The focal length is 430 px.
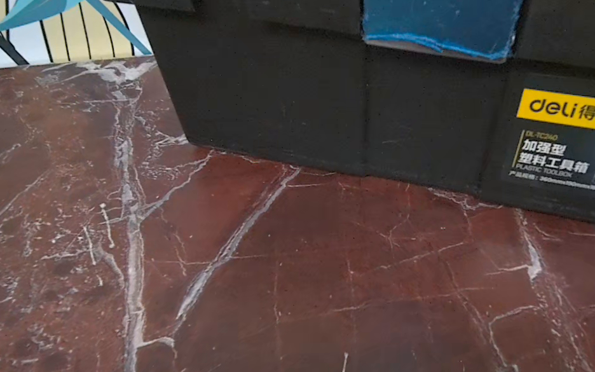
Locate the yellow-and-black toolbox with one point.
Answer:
[364, 98]

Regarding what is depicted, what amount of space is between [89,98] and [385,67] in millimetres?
263

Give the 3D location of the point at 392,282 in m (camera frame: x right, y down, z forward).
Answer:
(0.052, 0.048, 0.225)

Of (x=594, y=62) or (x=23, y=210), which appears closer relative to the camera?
(x=594, y=62)

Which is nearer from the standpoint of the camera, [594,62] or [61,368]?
[594,62]

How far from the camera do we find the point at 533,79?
0.184 m

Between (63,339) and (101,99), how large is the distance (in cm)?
19.9

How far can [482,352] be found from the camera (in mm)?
193

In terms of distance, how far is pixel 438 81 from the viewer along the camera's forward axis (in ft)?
0.668

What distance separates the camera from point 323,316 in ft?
0.711

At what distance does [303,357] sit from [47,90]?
12.15 inches

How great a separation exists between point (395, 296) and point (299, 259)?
5.7cm

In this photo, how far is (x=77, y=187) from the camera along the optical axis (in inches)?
11.87

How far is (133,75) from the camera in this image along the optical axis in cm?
39.2

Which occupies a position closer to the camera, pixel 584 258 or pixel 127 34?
pixel 584 258

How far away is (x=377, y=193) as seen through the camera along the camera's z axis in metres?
0.269

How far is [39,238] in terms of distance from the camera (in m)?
0.274

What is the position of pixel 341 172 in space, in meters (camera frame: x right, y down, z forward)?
(0.031, -0.008, 0.280)
